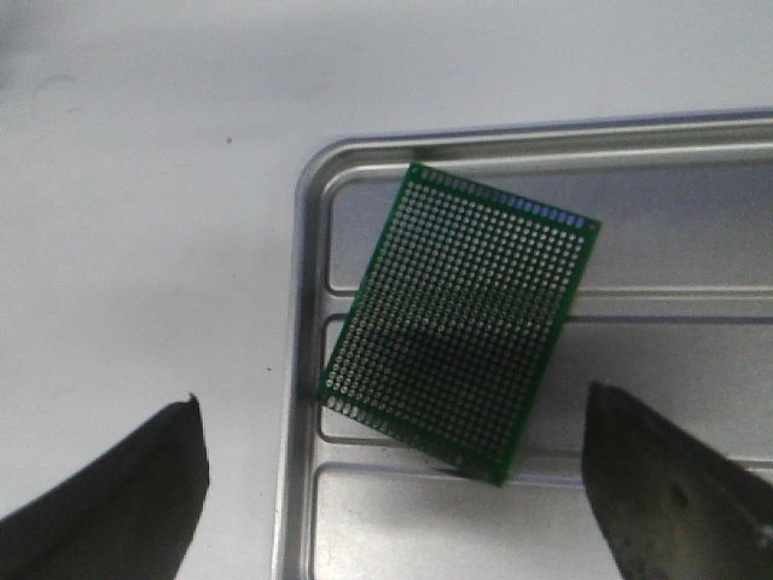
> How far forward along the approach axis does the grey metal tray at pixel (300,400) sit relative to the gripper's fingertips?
Roughly 5.8 centimeters.
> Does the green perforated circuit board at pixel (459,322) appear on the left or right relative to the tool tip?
Right.
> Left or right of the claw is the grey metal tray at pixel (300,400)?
Left.
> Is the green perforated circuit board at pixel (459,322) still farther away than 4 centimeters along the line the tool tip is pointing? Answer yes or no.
Yes.
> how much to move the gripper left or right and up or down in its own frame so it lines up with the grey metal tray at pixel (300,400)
Left 2.9 centimeters, down 2.8 centimeters.
